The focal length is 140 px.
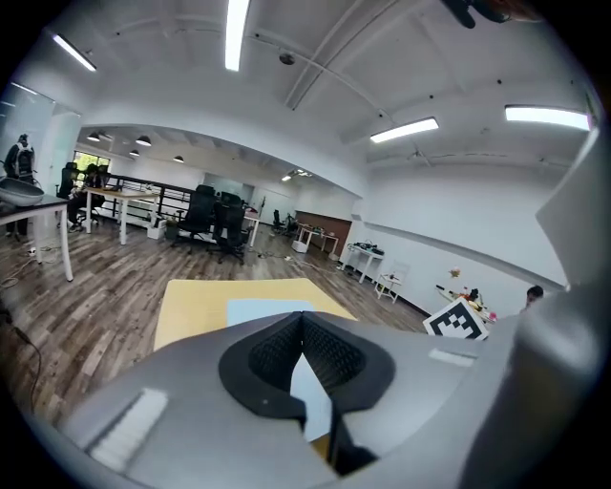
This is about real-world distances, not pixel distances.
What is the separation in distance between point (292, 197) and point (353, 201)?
242.0 cm

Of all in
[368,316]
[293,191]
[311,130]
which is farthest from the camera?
[293,191]

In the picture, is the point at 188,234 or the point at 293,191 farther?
the point at 293,191

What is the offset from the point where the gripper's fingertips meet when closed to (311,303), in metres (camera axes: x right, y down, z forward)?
(0.036, 0.194, 0.436)

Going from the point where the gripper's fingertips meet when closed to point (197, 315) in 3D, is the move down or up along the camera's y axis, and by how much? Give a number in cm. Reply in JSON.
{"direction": "down", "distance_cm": 14.5}

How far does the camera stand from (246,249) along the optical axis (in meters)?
3.14

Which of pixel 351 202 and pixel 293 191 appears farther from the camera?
pixel 293 191

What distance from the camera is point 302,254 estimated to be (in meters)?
4.26

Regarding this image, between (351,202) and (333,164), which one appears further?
(351,202)

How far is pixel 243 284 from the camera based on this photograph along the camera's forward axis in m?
0.54

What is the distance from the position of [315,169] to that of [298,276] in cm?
247.1

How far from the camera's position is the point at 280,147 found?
109.49 inches

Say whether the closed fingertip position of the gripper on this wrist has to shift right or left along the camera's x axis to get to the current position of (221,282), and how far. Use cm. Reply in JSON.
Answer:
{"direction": "left", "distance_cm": 30.4}

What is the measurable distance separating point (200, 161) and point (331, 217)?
5330 millimetres

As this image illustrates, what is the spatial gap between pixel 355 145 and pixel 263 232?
4432 millimetres

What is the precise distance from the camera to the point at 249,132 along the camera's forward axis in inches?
96.96

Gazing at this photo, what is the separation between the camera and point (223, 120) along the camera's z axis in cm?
219.5

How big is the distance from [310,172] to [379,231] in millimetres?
2358

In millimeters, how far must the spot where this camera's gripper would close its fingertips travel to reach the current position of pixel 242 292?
454

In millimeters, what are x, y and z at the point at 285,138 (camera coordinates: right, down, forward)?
(-326, -2268, 2778)

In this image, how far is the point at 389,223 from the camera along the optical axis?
3.24 meters

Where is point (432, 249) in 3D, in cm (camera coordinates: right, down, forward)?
(273.0, 17.2, 235.5)

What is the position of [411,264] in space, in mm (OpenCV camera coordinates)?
(2465, 503, 2709)

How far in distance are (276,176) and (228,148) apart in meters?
2.02

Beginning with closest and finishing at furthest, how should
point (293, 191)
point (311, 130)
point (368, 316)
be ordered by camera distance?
point (368, 316)
point (311, 130)
point (293, 191)

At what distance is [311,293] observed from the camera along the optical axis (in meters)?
0.62

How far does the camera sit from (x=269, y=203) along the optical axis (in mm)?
5412
